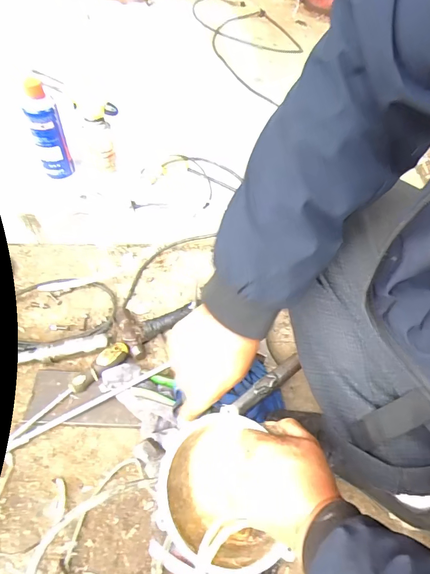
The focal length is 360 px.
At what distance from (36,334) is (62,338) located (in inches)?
2.01

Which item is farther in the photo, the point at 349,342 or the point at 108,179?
the point at 108,179

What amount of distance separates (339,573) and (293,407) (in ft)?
1.224

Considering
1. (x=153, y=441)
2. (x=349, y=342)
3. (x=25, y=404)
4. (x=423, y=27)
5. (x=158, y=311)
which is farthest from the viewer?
(x=158, y=311)

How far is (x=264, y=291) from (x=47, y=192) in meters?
0.627

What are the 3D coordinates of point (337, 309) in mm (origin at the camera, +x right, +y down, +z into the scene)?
(140, 26, 415)

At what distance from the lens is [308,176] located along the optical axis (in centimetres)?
27.8

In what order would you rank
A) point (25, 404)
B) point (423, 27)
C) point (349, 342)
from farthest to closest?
point (25, 404) > point (349, 342) > point (423, 27)

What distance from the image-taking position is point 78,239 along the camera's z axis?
804 mm

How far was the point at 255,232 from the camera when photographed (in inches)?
12.33

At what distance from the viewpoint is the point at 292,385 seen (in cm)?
63.8

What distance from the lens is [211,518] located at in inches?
18.62

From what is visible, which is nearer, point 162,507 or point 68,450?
point 162,507

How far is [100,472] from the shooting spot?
21.52 inches

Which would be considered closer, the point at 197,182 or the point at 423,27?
the point at 423,27

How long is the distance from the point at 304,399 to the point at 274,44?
1.424 metres

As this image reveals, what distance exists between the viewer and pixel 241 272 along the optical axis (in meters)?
0.328

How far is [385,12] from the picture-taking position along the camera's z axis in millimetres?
211

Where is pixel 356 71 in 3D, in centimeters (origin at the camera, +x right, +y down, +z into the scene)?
(9.3, -14.1, 23.9)

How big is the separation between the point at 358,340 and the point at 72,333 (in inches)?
19.83

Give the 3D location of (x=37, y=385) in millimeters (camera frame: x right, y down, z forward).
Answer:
(-293, 163, 602)

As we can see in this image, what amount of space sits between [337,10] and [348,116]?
0.065 metres

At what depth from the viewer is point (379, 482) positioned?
0.451 m
